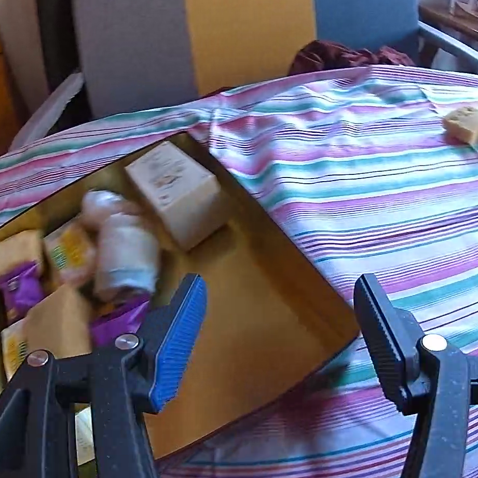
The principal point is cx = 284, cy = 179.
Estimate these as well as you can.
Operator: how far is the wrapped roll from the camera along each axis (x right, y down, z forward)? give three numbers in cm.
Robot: (-11.6, 4.6, 21.8)
